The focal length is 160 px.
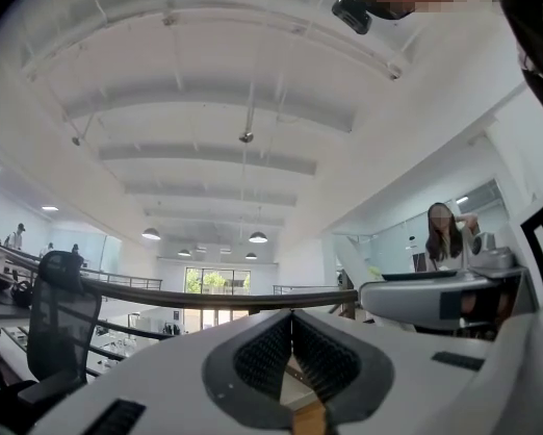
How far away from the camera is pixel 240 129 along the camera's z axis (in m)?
2.873

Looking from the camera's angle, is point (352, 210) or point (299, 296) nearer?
point (299, 296)

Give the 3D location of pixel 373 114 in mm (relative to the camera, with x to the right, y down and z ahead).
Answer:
(1520, -1626, 1929)

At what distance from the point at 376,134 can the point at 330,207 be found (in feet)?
5.285

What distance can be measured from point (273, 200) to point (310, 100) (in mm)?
3108

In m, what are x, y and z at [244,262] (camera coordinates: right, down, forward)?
(-1.159, 1.928, 6.544)

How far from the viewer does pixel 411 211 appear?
259.0cm

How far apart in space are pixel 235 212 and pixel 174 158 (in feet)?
9.353

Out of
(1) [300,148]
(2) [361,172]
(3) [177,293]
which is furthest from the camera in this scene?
(1) [300,148]

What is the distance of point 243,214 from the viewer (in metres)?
5.779

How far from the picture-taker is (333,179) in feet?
9.995

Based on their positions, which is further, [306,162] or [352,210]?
[306,162]

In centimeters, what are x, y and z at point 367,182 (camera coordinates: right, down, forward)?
(142.6, -55.2, 209.9)

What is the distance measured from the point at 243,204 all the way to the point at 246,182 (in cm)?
100.6

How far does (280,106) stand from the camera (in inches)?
82.71

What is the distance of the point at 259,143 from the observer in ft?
10.414

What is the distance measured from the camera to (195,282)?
5925 millimetres

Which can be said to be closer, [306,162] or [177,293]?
[177,293]

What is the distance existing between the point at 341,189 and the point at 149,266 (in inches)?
297.09

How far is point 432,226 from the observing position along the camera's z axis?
79.1cm

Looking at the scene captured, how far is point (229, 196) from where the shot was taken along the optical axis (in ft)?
15.513

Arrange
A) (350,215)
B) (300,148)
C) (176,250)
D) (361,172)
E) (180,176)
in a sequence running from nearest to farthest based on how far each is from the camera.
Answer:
(361,172) < (350,215) < (300,148) < (180,176) < (176,250)

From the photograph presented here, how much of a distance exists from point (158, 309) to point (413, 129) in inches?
373.95
